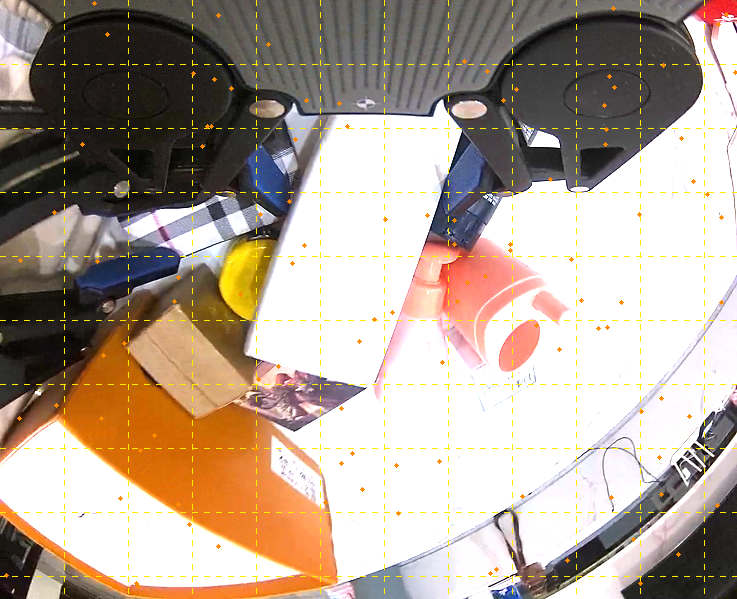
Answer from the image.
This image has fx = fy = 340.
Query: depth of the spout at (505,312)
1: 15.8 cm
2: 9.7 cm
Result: 1
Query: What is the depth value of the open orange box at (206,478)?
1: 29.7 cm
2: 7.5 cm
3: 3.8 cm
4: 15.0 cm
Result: 4
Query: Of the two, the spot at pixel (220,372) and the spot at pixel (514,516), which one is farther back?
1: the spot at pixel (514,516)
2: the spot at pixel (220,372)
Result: 1
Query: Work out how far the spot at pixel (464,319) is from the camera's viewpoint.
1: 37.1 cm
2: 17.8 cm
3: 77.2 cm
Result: 2
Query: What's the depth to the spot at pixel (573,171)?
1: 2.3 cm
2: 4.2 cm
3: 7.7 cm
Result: 3
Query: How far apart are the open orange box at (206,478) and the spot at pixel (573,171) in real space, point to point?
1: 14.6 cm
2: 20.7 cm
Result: 2
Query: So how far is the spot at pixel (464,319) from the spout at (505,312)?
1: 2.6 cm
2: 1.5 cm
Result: 1
